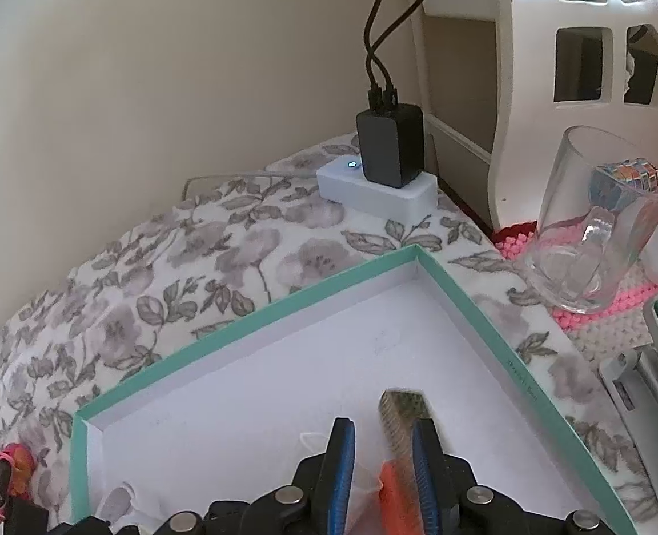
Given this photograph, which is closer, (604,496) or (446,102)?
(604,496)

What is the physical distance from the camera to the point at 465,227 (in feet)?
0.91

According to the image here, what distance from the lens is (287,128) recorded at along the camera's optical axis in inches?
18.30

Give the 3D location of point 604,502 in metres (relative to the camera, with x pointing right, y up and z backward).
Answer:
(0.122, -0.101, -0.094)

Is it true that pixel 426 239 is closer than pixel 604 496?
No

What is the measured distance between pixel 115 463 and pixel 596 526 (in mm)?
278

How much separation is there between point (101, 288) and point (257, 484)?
0.33m

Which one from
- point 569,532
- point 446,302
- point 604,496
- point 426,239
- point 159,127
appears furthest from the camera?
point 159,127

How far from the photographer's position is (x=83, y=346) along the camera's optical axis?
0.30m

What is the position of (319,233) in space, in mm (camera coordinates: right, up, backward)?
(-9, 30, -314)

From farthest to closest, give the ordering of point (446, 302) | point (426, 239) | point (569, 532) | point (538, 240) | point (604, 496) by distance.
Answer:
point (426, 239) → point (538, 240) → point (446, 302) → point (604, 496) → point (569, 532)

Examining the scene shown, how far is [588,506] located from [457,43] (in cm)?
50.1

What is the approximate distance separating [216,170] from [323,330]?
0.34 meters

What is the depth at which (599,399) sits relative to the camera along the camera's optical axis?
0.485 feet

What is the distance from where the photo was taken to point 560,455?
12.7 cm

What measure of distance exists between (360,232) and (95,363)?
27.8 cm

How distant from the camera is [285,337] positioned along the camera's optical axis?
0.23 metres

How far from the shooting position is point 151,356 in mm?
261

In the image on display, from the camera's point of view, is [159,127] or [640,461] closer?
[640,461]

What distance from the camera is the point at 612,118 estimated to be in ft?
0.76

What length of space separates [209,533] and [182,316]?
0.24 metres

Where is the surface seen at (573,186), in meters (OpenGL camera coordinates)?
(0.139, 0.055, -0.167)

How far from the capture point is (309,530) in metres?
0.06
